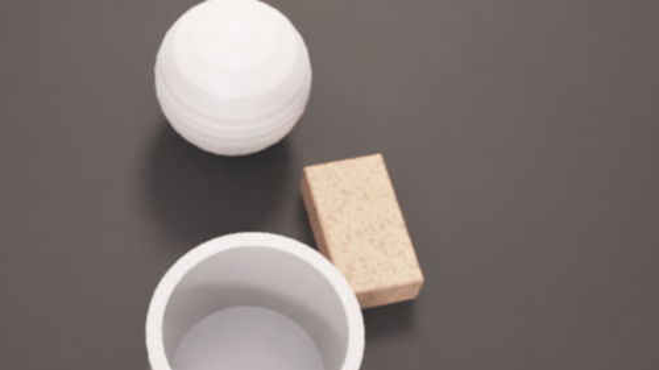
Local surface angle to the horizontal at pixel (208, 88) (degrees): 49
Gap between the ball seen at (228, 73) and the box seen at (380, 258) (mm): 14
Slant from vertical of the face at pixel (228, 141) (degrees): 0
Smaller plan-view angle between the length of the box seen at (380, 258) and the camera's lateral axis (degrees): 74
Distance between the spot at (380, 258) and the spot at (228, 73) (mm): 83
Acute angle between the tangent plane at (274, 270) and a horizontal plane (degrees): 89
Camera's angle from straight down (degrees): 31
